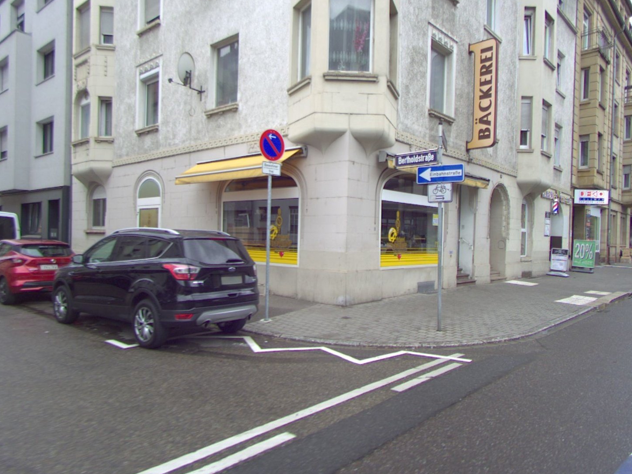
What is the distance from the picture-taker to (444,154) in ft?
40.1

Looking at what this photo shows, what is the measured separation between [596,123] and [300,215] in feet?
62.6

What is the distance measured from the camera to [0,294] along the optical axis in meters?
9.73

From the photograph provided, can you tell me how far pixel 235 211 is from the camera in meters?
12.3

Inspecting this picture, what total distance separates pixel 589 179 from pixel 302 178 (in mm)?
18383

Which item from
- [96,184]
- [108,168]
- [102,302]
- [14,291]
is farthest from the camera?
[96,184]

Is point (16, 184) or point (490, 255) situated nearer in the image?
point (490, 255)

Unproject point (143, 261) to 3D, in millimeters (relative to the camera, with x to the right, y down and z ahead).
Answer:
(-2578, 353, 6405)

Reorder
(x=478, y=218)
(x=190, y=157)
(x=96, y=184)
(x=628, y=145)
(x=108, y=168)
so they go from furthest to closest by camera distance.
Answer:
(x=628, y=145) > (x=96, y=184) > (x=108, y=168) > (x=478, y=218) > (x=190, y=157)

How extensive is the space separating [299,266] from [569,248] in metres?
16.5

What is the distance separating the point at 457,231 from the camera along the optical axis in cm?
1273

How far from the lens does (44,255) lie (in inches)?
384

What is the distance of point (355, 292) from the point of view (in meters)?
9.35

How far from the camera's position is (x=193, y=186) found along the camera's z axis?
494 inches

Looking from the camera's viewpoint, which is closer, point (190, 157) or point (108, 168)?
point (190, 157)

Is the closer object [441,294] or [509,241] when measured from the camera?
[441,294]

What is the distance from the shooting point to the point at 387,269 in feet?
33.9

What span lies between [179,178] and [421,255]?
663cm

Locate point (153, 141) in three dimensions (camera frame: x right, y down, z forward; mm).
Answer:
(-5281, -2988, 13880)

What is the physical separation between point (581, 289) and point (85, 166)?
17384 millimetres

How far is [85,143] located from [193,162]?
19.5 ft

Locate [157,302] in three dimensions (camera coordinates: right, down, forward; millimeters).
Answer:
(-2260, 891, 6085)

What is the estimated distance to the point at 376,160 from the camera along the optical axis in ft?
32.6
